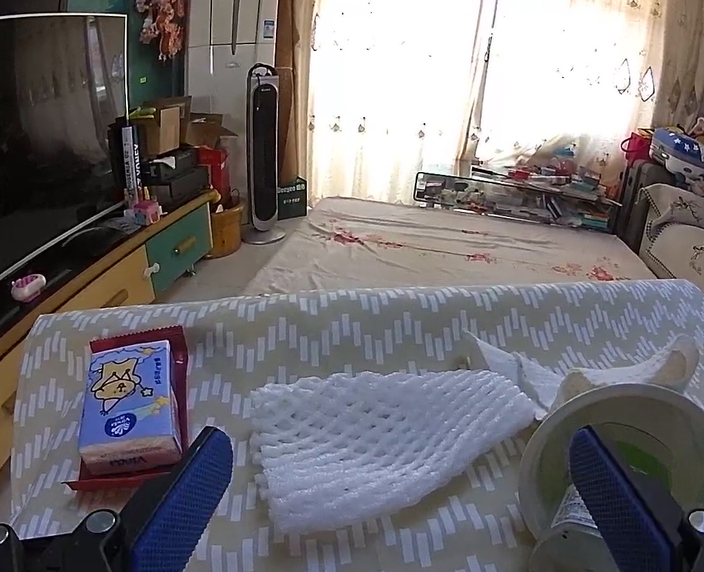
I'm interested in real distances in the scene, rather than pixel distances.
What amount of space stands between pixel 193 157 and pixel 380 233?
977 mm

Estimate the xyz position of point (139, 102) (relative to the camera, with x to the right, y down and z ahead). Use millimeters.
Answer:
(-1108, -952, 1841)

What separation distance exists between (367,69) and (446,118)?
1.908 ft

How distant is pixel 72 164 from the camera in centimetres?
133.1

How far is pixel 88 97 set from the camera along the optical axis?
1311 mm

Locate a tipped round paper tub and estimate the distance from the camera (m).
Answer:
(694, 458), 0.115 m

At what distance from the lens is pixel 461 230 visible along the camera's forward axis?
202.8cm

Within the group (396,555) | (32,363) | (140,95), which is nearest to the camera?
(396,555)

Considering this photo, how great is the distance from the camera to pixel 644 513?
0.06 m

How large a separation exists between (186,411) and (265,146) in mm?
2116

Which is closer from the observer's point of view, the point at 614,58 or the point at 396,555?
the point at 396,555

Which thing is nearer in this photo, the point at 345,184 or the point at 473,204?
the point at 473,204

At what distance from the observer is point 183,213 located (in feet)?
5.59

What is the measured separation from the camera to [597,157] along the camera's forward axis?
7.660 ft

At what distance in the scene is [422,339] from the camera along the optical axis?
0.909ft

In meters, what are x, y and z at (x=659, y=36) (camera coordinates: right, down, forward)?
(1.913, -1.696, 1.845)

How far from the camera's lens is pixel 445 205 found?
238.5 centimetres

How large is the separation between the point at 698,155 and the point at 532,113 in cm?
106.4

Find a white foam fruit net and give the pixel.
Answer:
(371, 448)
